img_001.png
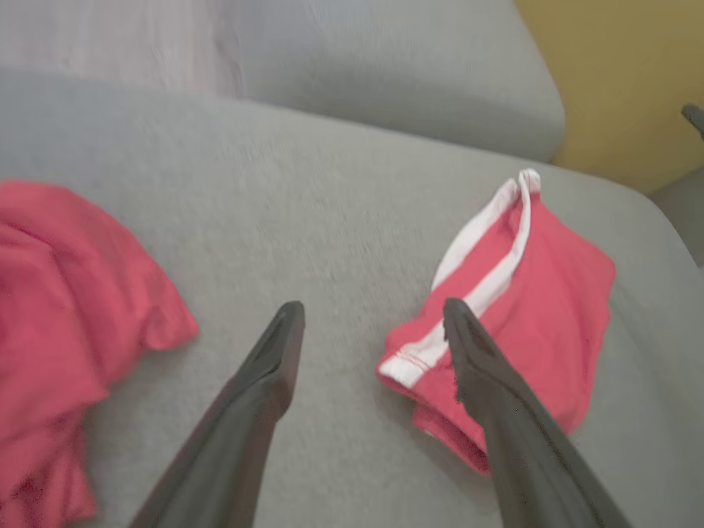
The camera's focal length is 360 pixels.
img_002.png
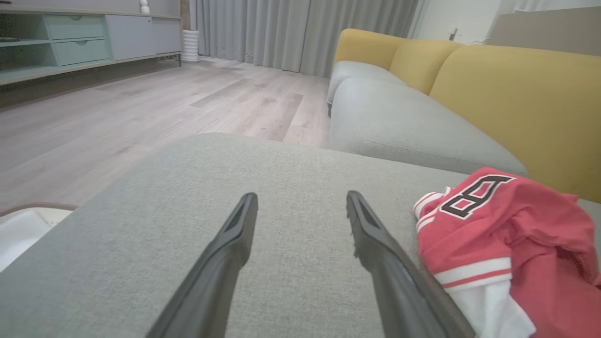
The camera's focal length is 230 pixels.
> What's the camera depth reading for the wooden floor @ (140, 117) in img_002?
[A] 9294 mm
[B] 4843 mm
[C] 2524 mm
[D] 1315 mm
[D] 1315 mm
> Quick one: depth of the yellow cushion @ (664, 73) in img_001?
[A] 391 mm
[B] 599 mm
[B] 599 mm
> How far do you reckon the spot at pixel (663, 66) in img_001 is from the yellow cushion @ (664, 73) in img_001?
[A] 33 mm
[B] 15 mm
[B] 15 mm
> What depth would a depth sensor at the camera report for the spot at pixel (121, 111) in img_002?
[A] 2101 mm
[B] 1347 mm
[B] 1347 mm
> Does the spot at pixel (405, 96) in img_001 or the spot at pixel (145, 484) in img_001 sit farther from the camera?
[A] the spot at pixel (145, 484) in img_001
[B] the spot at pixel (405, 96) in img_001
[B] the spot at pixel (405, 96) in img_001
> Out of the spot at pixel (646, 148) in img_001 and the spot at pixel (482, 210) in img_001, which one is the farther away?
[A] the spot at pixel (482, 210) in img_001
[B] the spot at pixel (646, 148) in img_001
[B] the spot at pixel (646, 148) in img_001
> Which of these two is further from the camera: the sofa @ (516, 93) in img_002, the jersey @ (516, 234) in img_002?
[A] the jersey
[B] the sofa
[B] the sofa
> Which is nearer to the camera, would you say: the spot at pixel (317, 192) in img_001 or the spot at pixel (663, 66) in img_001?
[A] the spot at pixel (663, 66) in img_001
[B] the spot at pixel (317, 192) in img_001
[B] the spot at pixel (317, 192) in img_001
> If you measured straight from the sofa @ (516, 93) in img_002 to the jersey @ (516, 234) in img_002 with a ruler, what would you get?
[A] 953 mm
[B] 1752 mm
[A] 953 mm
